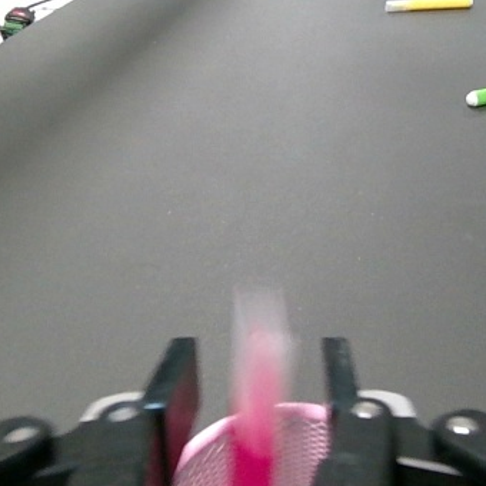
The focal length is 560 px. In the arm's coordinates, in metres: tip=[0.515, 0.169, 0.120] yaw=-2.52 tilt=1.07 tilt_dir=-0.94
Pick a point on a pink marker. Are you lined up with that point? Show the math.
Pink marker: pixel (260, 408)
Where the gripper would land if lowered vertically: (266, 438)
Error right in the picture ≈ -0.002 m
Error up in the picture ≈ 0.008 m
Picture right, in the arm's axes = (cos(yaw), sin(yaw)) = (cos(-2.52), sin(-2.52)) = (-0.813, -0.582)
Picture up, in the arm's axes = (-sin(yaw), cos(yaw)) = (0.582, -0.813)
Move = error right * picture right + error up * picture up = -0.002 * (-0.813, -0.582) + 0.008 * (0.582, -0.813) = (0.006, -0.005) m
New position = tip + move = (0.515, 0.169) + (0.006, -0.005) = (0.521, 0.164) m
Distance to move = sqrt(0.006^2 + (-0.005)^2) = 0.008 m
Lined up (within 0.02 m)? 0.008 < 0.02, so yes
